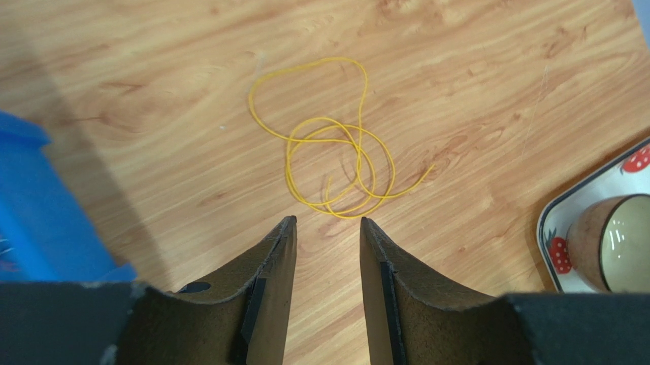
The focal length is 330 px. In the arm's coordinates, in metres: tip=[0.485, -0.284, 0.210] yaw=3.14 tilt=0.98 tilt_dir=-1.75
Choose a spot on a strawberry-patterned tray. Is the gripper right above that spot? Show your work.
Strawberry-patterned tray: pixel (569, 205)
Spot straight below the gripper: (281, 219)
Error right in the picture ≈ 0.362 m
Error up in the picture ≈ 0.020 m
Picture right, in the arm's axes = (cos(yaw), sin(yaw)) = (cos(3.14), sin(3.14)) = (-1.000, 0.002)
Picture up, in the arm's axes = (-sin(yaw), cos(yaw)) = (-0.002, -1.000)
Move = error right * picture right + error up * picture up = 0.362 * (-1.000, 0.002) + 0.020 * (-0.002, -1.000) = (-0.362, -0.019) m
Goal = tip + move = (0.485, -0.284) + (-0.362, -0.019) = (0.123, -0.303) m
Length of the move = sqrt((-0.362)^2 + (-0.019)^2) = 0.362 m
Lined up (within 0.02 m)? 0.362 >= 0.02, so no
